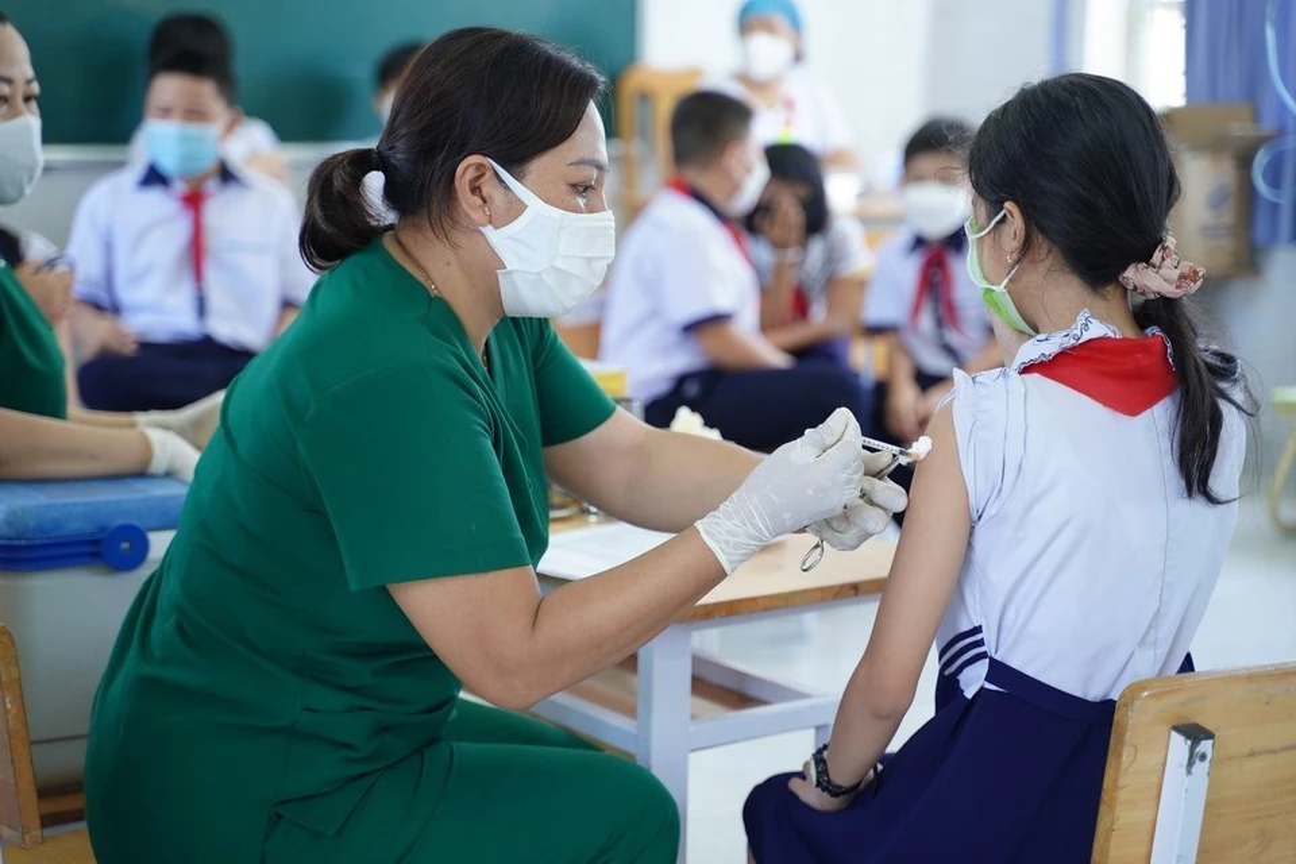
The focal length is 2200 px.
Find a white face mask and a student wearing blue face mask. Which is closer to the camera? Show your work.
White face mask: pixel (550, 255), depth ≈ 189.0 cm
Student wearing blue face mask: pixel (181, 253), depth ≈ 347.4 cm
Depths: 189.0 < 347.4
Answer: white face mask
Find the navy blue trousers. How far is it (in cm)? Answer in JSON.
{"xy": [768, 400], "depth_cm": 327.3}
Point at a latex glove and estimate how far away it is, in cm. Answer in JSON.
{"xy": [789, 490], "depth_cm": 183.8}
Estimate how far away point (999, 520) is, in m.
1.812
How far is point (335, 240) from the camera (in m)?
1.886
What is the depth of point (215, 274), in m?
3.478
